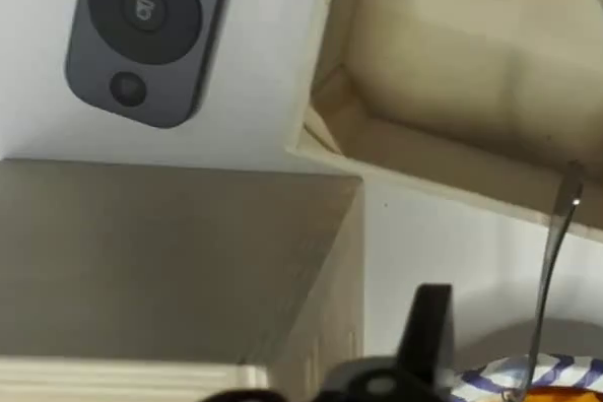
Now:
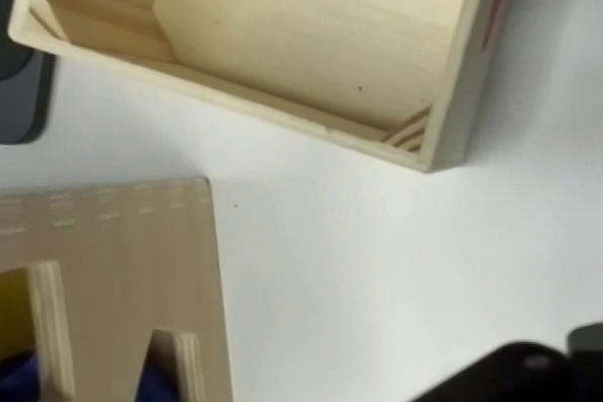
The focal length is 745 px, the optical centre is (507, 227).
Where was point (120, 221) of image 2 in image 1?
[340, 259]
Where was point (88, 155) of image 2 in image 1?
[241, 143]
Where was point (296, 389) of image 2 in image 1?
hidden
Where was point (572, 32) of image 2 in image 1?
out of view
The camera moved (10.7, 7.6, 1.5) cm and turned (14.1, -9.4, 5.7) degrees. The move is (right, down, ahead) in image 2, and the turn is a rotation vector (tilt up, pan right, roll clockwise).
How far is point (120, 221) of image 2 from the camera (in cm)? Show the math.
Same point in image 1: (340, 259)
Lens distortion: small
With the camera's turn undone = (340, 259) rotated by (-14.1, 9.4, -5.7) degrees = (474, 457)
Shift in x = 474 - 120 = 354 px
Pixels from centre = 474 - 507 = -33 px
Depth = (focal length · move right - pixels from centre · move ahead) / shift = (745 · 10.7 - (-33) · 1.5) / 354 = (7971.5 - (-49.5)) / 354 = 8021 / 354 = 22.7 cm
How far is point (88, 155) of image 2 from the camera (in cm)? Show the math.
Same point in image 1: (241, 143)
Lens distortion: small
With the camera's turn undone = (241, 143) rotated by (-14.1, 9.4, -5.7) degrees = (374, 347)
Shift in x = 374 - 88 = 286 px
Pixels from centre = 374 - 507 = -133 px
Depth = (focal length · move right - pixels from centre · move ahead) / shift = (745 · 10.7 - (-133) · 1.5) / 286 = (7971.5 - (-199.5)) / 286 = 8171 / 286 = 28.6 cm
